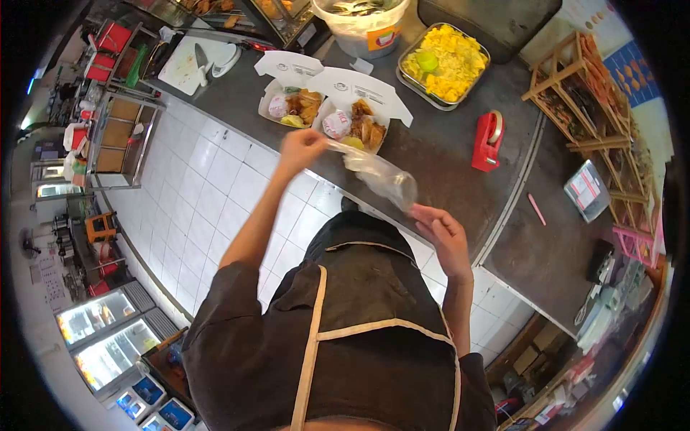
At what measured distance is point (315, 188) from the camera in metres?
1.463

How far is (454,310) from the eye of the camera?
1.138ft

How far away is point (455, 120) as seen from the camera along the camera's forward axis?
53.2 centimetres

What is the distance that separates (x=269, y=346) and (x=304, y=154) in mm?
325

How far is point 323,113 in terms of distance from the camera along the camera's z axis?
0.581 metres

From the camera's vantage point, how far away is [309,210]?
1468 millimetres

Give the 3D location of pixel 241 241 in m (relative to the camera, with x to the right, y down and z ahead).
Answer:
(-0.174, 0.048, 0.344)

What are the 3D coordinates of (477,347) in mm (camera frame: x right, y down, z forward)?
(1226, 1244, 1467)

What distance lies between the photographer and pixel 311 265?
14.73 inches

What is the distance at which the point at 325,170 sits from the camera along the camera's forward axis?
2.000 ft

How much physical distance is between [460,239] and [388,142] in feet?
1.160

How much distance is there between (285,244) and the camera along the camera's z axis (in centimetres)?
154.2

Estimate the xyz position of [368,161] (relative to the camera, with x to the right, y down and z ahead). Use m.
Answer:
(0.043, -0.093, 0.395)

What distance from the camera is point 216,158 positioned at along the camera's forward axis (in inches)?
62.07

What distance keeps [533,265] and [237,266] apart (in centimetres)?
85.4

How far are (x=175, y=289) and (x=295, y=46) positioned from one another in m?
2.620

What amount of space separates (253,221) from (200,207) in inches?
65.10

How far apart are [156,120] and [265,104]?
7.140 feet
